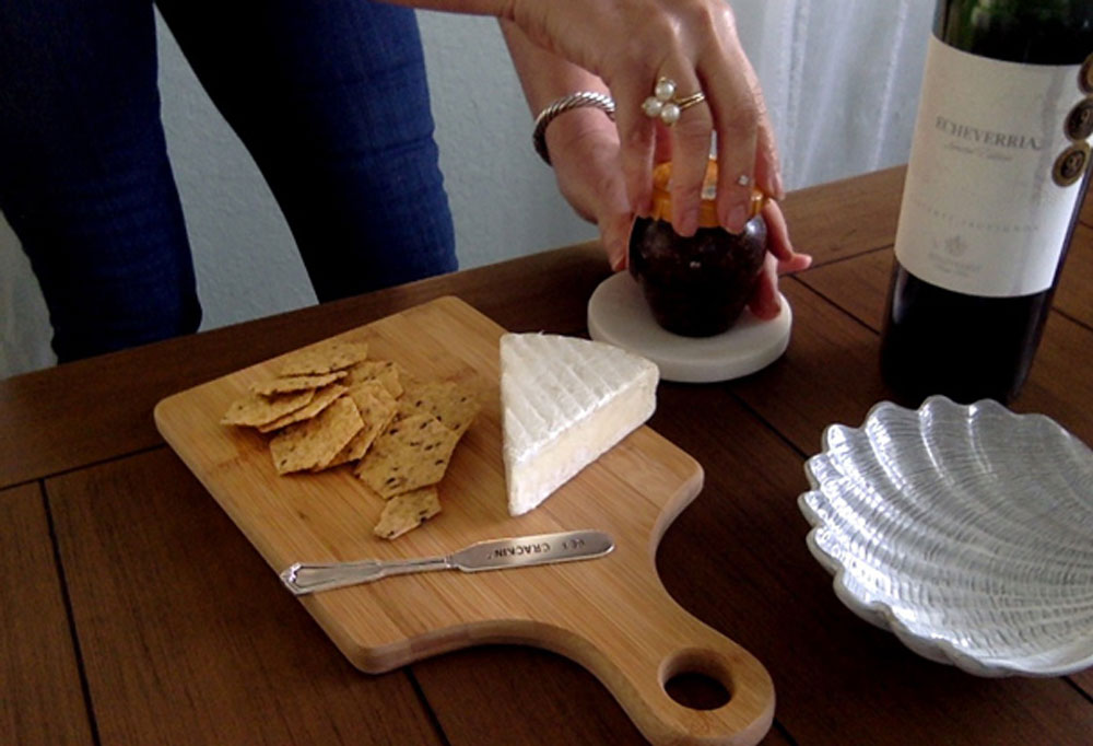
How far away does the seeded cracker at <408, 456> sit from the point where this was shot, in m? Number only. 0.75
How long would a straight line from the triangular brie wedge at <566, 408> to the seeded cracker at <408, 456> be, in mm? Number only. 77
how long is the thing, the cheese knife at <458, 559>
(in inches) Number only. 6
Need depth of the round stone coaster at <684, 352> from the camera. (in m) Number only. 0.83
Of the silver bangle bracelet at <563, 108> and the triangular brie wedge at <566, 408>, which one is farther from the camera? silver bangle bracelet
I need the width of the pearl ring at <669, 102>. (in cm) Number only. 2
